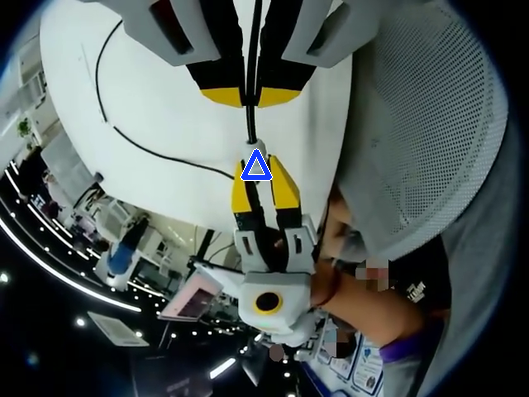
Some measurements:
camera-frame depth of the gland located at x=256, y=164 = 15.3 centimetres
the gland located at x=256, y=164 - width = 2.1 centimetres
